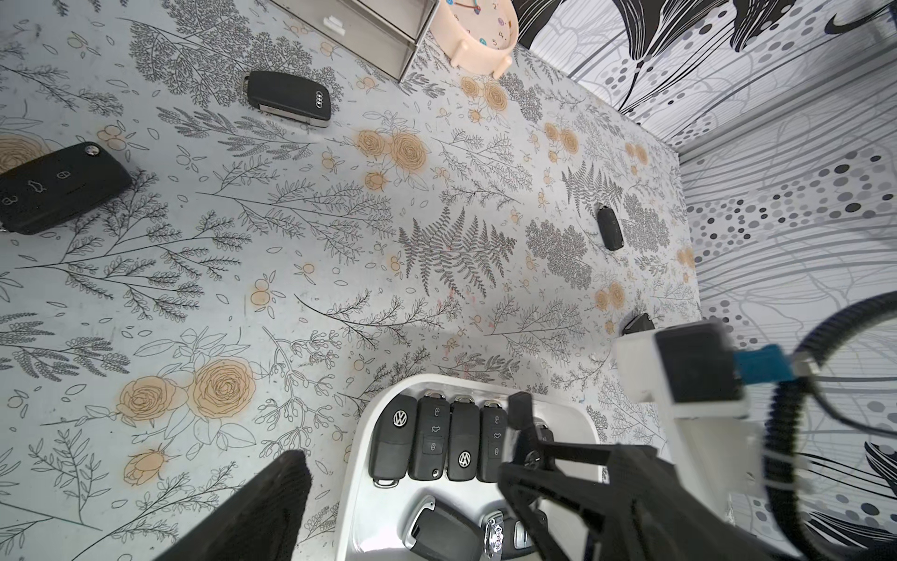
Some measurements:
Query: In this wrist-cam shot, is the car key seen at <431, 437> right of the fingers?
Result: no
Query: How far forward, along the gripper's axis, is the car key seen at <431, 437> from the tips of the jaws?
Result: approximately 0.129 metres
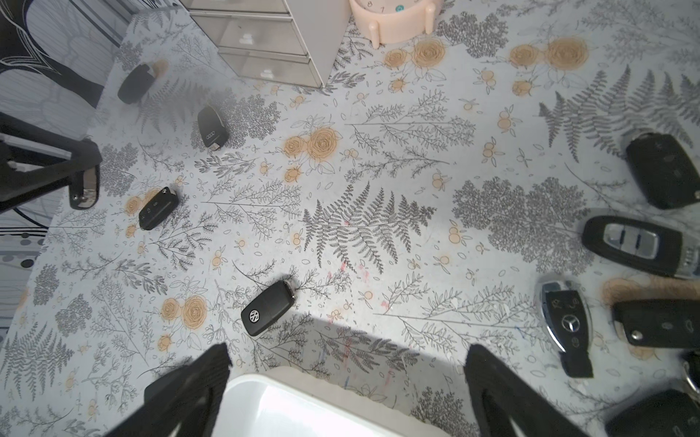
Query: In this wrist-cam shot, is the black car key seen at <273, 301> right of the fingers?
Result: no
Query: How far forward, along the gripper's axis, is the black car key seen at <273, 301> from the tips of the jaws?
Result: approximately 0.148 metres
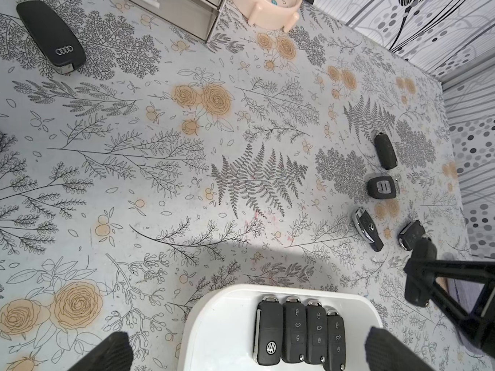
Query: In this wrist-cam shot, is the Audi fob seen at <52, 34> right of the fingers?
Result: no
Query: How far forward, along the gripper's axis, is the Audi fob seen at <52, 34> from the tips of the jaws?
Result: approximately 0.217 metres
